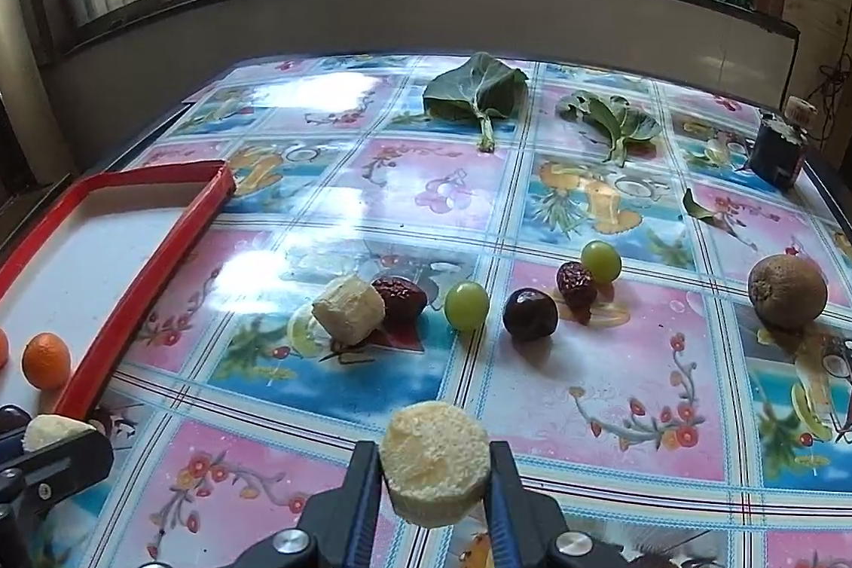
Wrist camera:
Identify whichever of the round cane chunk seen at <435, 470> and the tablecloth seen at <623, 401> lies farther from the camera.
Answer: The tablecloth
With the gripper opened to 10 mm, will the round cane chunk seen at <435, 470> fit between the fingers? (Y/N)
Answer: N
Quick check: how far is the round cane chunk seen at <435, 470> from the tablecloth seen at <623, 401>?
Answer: 140 mm
